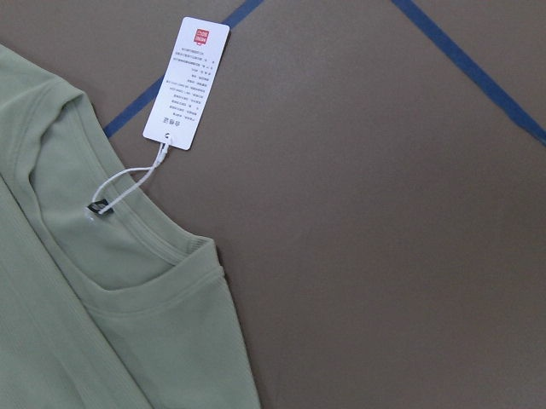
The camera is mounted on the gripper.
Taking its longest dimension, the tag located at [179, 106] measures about 9.2 centimetres.
